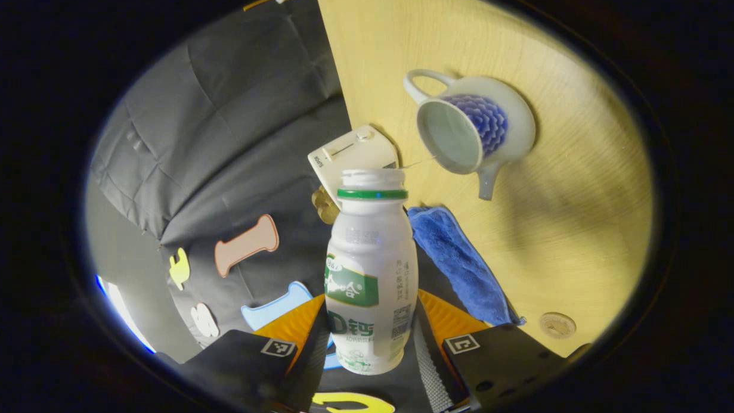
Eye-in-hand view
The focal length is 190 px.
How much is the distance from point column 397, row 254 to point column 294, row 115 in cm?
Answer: They're about 69.5cm apart.
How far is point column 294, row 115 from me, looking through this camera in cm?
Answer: The camera is 58.5cm from point column 294, row 115.
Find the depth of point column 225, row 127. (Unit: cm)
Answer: Somewhere near 45.0cm.
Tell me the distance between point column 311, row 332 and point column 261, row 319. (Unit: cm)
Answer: ~59.2cm
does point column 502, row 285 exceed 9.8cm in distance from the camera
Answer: yep
